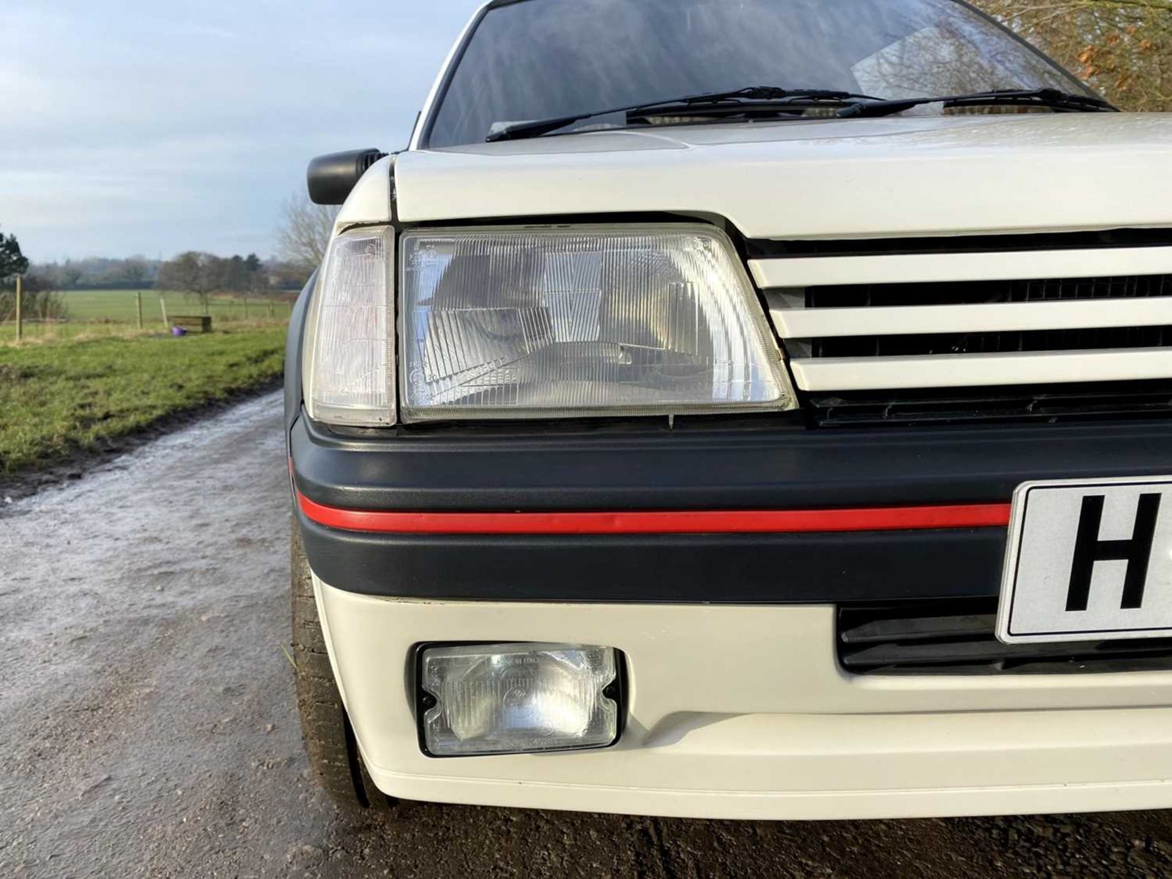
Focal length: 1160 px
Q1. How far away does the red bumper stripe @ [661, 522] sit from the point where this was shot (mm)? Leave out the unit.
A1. 824

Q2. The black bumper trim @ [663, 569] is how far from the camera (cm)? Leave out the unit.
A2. 83.0

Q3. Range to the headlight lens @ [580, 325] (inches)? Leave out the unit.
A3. 35.4

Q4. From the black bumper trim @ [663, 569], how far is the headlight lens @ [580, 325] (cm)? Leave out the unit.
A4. 20.4

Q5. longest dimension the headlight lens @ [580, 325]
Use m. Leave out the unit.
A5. 0.282

